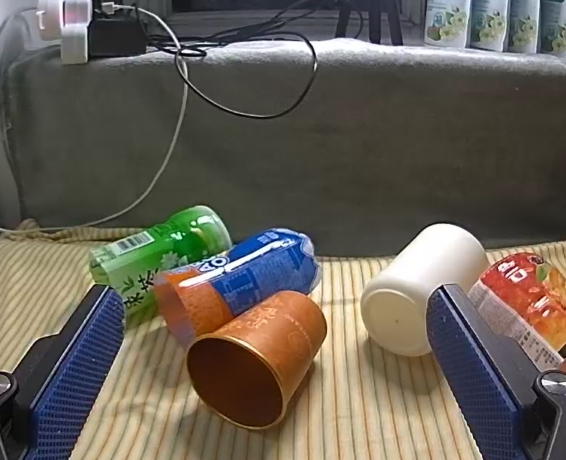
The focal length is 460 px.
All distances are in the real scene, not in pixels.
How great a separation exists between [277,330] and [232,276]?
0.070 metres

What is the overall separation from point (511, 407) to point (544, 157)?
500 mm

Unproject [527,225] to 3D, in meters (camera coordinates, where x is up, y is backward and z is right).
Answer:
(-0.003, -0.519, 0.304)

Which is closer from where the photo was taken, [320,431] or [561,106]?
[320,431]

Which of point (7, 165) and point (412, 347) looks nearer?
point (412, 347)

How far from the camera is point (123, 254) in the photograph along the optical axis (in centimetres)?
35.9

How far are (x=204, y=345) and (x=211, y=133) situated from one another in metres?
0.258

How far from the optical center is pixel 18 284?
0.400m

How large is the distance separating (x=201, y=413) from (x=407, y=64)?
37.6cm

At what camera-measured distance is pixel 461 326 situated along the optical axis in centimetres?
9.7

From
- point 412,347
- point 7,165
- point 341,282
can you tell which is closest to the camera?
point 412,347

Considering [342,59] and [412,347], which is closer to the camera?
[412,347]

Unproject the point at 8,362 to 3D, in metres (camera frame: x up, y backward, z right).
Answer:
(-0.113, -0.312, -0.217)

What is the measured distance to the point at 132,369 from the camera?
0.324 metres

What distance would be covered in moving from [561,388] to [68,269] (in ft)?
1.463

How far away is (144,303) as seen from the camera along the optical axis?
1.213ft

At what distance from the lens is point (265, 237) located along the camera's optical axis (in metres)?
0.373

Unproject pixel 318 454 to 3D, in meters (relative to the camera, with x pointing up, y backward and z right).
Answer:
(-0.141, -0.264, 0.022)

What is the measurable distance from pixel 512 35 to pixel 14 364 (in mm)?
746

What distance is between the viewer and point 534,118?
1.501 feet

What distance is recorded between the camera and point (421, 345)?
1.046 ft

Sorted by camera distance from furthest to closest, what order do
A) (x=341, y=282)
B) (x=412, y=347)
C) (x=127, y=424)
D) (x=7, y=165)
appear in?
(x=7, y=165), (x=341, y=282), (x=412, y=347), (x=127, y=424)

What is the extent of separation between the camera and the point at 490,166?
0.486 m
